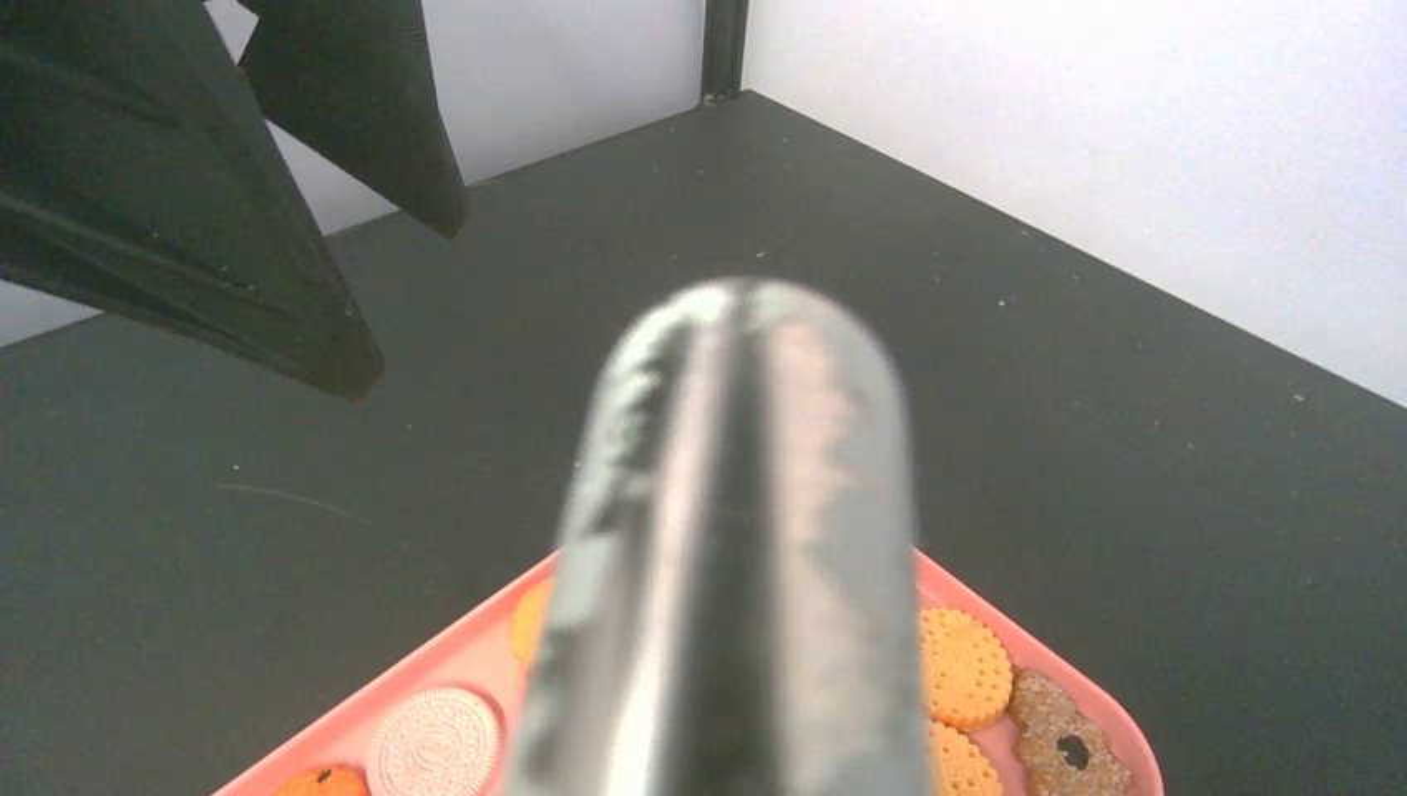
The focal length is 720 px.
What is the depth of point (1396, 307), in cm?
40.8
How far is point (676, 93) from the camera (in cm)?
68.6
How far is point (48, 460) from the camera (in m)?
0.332
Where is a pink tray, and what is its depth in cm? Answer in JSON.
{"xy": [462, 659], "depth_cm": 27.2}
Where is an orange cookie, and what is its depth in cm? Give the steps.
Position in the image: (964, 654)
Endpoints: (965, 614), (965, 730)
Size in the image = 730 - 614 = 116 px
Actual size ~ 4.4 cm
Distance = focal length * actual size / size in the image = 720 * 4.4 / 116 = 27.3 cm
